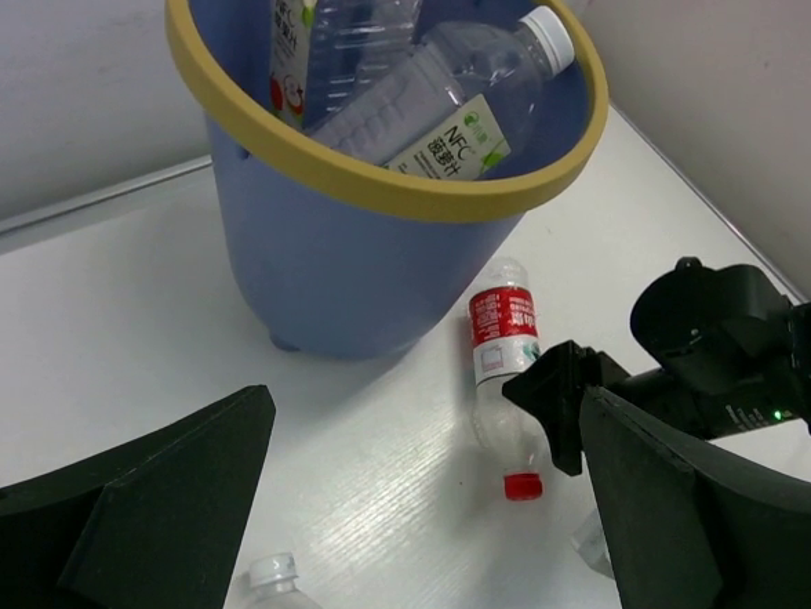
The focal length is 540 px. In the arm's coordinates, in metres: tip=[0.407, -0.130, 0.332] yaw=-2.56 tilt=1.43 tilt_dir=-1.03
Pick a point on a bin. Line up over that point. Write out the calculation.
Bin: pixel (352, 254)
Where the gripper would land: (330, 568)
Gap right in the picture ≈ -0.016 m, after correcting for the viewing angle (in raw pixels, the point is right of the landing spot)
Gap up in the picture ≈ 0.143 m
Picture right, in the arm's axes = (cos(yaw), sin(yaw)) = (cos(-2.56), sin(-2.56)) = (-0.836, -0.549)
Picture up, in the arm's axes = (-sin(yaw), cos(yaw)) = (0.549, -0.836)
Move = gap right * picture right + gap up * picture up = -0.016 * (-0.836, -0.549) + 0.143 * (0.549, -0.836) = (0.092, -0.111) m
Goal = tip + move = (0.407, -0.130) + (0.092, -0.111) = (0.499, -0.241) m
Length of the move = sqrt(0.092^2 + (-0.111)^2) = 0.144 m
Lined up before moving (within 0.02 m)? 0.144 >= 0.02, so no
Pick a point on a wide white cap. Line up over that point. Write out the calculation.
Wide white cap: pixel (279, 566)
Where the gripper would land: (330, 568)
Gap right in the picture ≈ -0.036 m
Gap up in the picture ≈ -0.006 m
Picture right, in the arm's axes = (cos(yaw), sin(yaw)) = (cos(-2.56), sin(-2.56)) = (-0.836, -0.549)
Picture up, in the arm's axes = (-sin(yaw), cos(yaw)) = (0.549, -0.836)
Move = gap right * picture right + gap up * picture up = -0.036 * (-0.836, -0.549) + (-0.006) * (0.549, -0.836) = (0.027, 0.025) m
Goal = tip + move = (0.407, -0.130) + (0.027, 0.025) = (0.434, -0.105) m
Length of the move = sqrt(0.027^2 + 0.025^2) = 0.037 m
Lined up before moving (within 0.02 m)? 0.037 >= 0.02, so no
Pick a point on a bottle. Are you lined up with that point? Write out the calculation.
Bottle: pixel (450, 111)
Where the gripper would land: (330, 568)
Gap right in the picture ≈ 0.030 m
Gap up in the picture ≈ 0.216 m
Picture right, in the arm's axes = (cos(yaw), sin(yaw)) = (cos(-2.56), sin(-2.56)) = (-0.836, -0.549)
Picture up, in the arm's axes = (-sin(yaw), cos(yaw)) = (0.549, -0.836)
Move = gap right * picture right + gap up * picture up = 0.030 * (-0.836, -0.549) + 0.216 * (0.549, -0.836) = (0.094, -0.197) m
Goal = tip + move = (0.407, -0.130) + (0.094, -0.197) = (0.501, -0.327) m
Length of the move = sqrt(0.094^2 + (-0.197)^2) = 0.218 m
Lined up (within 0.02 m)? 0.218 >= 0.02, so no
